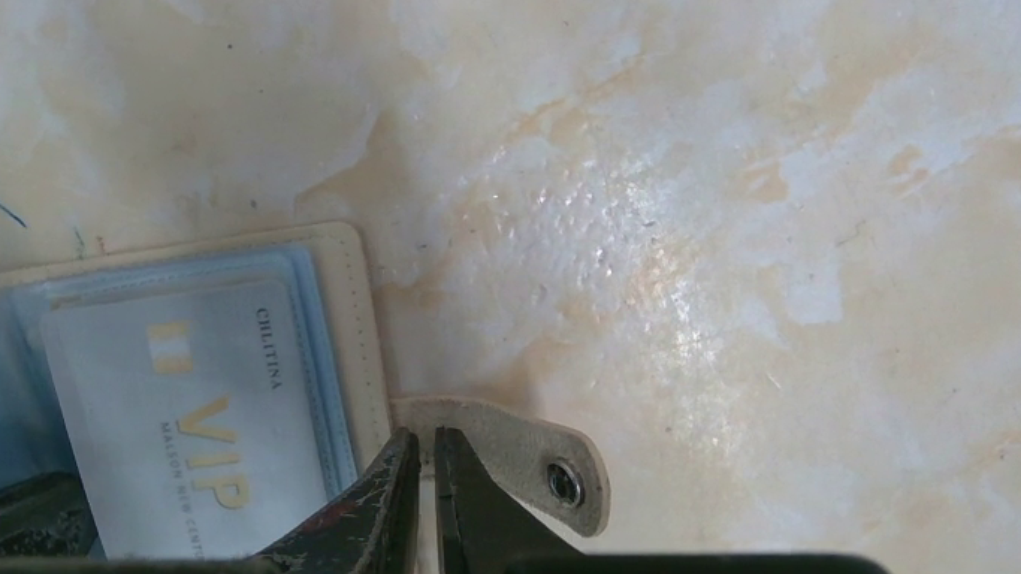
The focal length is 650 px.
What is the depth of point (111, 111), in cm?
13.8
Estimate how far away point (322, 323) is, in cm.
14.6
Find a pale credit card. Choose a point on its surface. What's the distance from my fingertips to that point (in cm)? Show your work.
Where the fingertips would meet: at (427, 440), depth ≈ 14.9 cm
Pale credit card: at (177, 365), depth ≈ 14.6 cm
Ahead = object depth - fingertip depth = 14.6 - 14.9 = -0.3 cm
Right of the fingertips ≈ -5.7 cm
Down from the fingertips ≈ -1.7 cm
Straight-line distance = √(ahead² + right² + down²) = √((-0.3)² + (-5.7)² + (-1.7)²) = 6.0 cm
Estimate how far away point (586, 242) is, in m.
0.140
